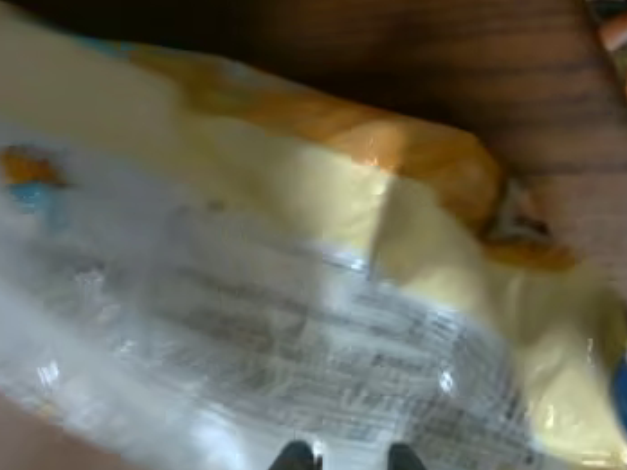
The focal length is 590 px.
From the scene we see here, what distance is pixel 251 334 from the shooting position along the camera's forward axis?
127 millimetres

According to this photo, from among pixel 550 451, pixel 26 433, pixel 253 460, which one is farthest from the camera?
pixel 26 433

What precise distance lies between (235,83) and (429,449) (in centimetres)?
8.4

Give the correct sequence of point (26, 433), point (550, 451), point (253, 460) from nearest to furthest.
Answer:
point (550, 451), point (253, 460), point (26, 433)

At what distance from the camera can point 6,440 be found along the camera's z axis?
231 mm

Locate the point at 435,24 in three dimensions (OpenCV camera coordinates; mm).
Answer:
(23, -40, 111)

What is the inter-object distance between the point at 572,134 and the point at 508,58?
0.02 metres

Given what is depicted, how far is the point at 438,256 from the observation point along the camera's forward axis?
0.11m

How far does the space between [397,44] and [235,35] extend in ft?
0.11

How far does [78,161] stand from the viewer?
0.396 ft

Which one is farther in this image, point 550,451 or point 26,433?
point 26,433

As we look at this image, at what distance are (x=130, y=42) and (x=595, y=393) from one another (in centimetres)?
11.9

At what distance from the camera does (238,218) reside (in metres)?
0.12

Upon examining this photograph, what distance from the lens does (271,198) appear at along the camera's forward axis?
114 mm

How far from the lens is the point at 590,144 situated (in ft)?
0.37

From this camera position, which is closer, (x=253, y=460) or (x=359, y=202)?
(x=359, y=202)

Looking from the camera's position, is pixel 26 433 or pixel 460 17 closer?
pixel 460 17

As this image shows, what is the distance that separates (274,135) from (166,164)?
0.02 metres

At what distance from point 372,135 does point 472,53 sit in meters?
0.03

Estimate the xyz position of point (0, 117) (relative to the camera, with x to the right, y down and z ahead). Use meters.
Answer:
(-0.061, -0.023, 0.119)

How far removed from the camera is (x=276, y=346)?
12.6 centimetres

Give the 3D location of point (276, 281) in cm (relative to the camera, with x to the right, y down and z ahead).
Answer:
(-0.7, 1.0, 11.9)

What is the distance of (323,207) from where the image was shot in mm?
111
